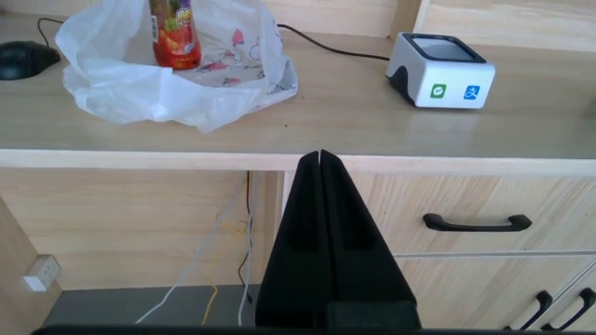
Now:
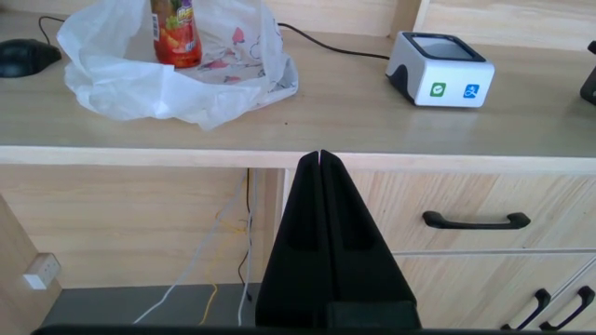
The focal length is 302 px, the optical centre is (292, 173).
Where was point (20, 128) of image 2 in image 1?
[18, 131]
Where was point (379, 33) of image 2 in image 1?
[379, 34]
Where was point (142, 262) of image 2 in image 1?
[142, 264]
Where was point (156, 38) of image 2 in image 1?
[156, 40]
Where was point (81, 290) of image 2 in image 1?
[81, 292]
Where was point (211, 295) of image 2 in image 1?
[212, 296]
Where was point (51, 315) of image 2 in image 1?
[51, 317]
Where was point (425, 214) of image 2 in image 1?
[425, 216]
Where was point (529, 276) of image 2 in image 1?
[530, 278]
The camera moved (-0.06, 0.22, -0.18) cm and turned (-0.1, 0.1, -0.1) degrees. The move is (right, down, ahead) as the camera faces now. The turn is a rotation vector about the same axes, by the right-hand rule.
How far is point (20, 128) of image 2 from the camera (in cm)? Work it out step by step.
Match in image 1: (18, 131)
Lens distortion: small
Without the rotation = (18, 131) rotated by (0.1, -0.1, 0.1) degrees = (17, 130)
Parallax in x = 17 − 20 = -3 px, too small to triangulate
Depth by eye ≈ 27.2 cm
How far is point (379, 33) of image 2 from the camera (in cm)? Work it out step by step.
Match in image 1: (379, 34)
Lens distortion: small
Without the rotation = (379, 34) rotated by (0.1, -0.1, 0.1) degrees = (379, 34)
Parallax in y = 34 − 33 = 1 px, too small to triangulate
Depth by eye ≈ 64.4 cm
